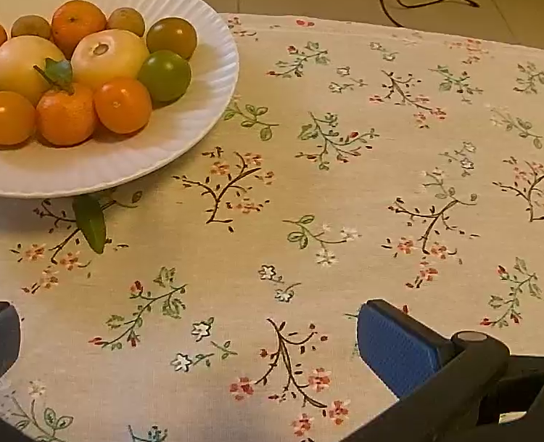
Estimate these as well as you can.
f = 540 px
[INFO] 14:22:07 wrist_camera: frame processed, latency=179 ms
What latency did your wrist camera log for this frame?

The logged latency was 179 ms.

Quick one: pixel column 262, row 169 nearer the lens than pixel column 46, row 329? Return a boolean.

false

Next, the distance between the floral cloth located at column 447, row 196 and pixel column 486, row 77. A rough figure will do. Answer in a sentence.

Between the floral cloth located at column 447, row 196 and pixel column 486, row 77, the distance is 14cm.

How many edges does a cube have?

Twelve edges

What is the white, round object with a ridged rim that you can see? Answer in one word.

Plate

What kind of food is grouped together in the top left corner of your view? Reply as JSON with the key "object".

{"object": "fruit"}

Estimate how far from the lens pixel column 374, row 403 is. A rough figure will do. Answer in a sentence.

The range from the camera to pixel column 374, row 403 is 24cm.

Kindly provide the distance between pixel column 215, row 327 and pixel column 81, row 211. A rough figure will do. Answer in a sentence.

The actual distance between pixel column 215, row 327 and pixel column 81, row 211 is close to 10cm.

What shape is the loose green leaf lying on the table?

A narrow, pointed oval

